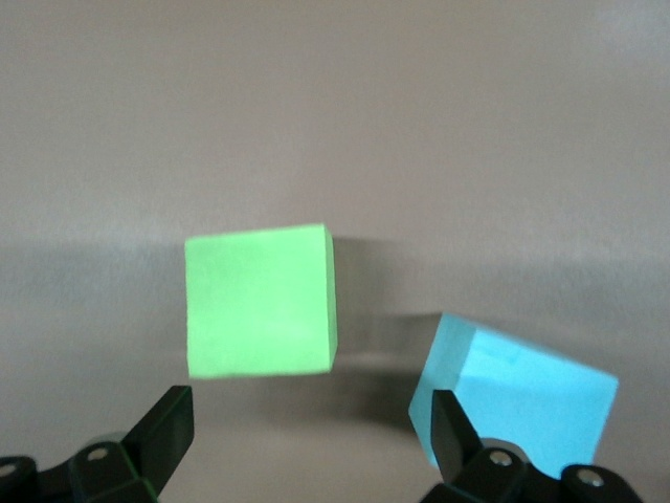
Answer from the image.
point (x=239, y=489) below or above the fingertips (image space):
below
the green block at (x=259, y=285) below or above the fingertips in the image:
above
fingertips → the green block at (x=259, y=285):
0.055 m
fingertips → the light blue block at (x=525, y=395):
0.085 m
